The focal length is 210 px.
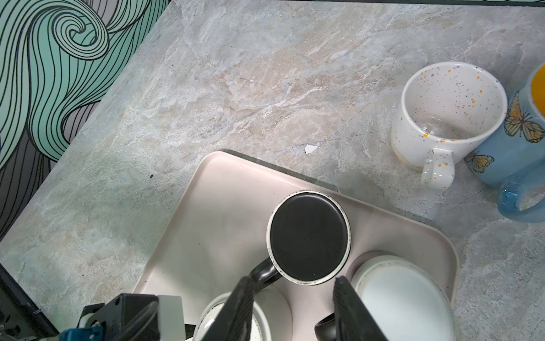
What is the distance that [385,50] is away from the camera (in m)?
0.345

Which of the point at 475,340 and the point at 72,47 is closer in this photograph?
the point at 475,340

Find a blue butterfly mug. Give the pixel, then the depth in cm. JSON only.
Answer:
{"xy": [536, 137], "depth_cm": 15.4}

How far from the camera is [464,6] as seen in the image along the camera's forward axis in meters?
0.323

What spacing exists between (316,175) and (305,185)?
2.3cm

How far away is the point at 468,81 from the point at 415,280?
8.06 inches

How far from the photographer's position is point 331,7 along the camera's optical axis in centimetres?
42.0

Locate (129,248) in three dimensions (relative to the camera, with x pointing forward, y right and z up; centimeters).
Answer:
(38.2, -23.6, -12.3)

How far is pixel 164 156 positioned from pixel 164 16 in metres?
0.431

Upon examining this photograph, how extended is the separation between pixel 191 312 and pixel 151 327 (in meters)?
0.197

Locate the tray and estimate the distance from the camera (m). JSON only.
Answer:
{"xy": [209, 209], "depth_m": 0.352}

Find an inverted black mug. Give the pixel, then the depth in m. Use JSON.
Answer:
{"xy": [308, 235], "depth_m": 0.195}

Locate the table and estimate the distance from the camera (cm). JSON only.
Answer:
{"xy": [275, 78], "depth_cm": 40.4}

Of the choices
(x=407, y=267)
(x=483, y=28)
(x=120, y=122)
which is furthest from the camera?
(x=120, y=122)

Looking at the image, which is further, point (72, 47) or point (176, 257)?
point (72, 47)

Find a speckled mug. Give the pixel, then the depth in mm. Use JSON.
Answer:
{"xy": [448, 104], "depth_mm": 246}

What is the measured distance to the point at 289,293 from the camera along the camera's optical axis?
27.1 cm

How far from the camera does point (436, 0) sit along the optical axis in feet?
1.154

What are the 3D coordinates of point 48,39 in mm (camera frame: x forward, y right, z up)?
(503, -481, 266)

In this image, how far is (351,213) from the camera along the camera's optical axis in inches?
10.86

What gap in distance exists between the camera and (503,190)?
207 millimetres

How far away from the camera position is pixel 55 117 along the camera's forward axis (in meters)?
0.546
